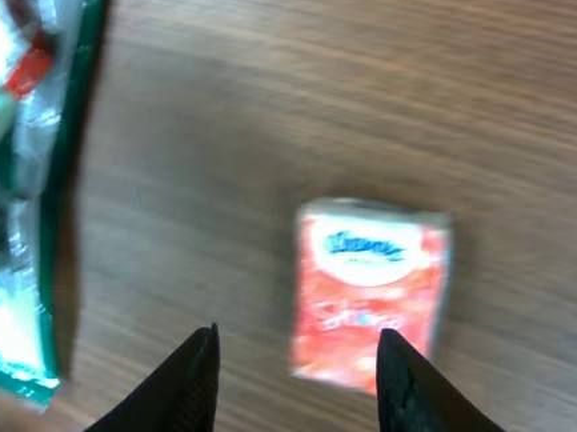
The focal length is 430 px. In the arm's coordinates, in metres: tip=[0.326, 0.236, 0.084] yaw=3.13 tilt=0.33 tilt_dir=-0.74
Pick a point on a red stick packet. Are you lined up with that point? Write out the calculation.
Red stick packet: at (373, 247)
Going straight down, the gripper lands at: (342, 249)
Error right in the image ≈ 0.011 m
Error up in the image ≈ 0.002 m
Image right, in the arm's axes = (cos(yaw), sin(yaw)) = (cos(3.13), sin(3.13)) = (-1.000, 0.012)
Image up, in the arm's axes = (-sin(yaw), cos(yaw)) = (-0.012, -1.000)
Move = error right × image right + error up × image up = 0.011 × (-1.000, 0.012) + 0.002 × (-0.012, -1.000) = (-0.011, -0.002) m
Goal = tip + move = (0.326, 0.236) + (-0.011, -0.002) = (0.315, 0.234) m
Distance to move = √((-0.011)² + (-0.002)²) = 0.011 m
Lined up (within 0.02 m)? 0.011 < 0.02, so yes
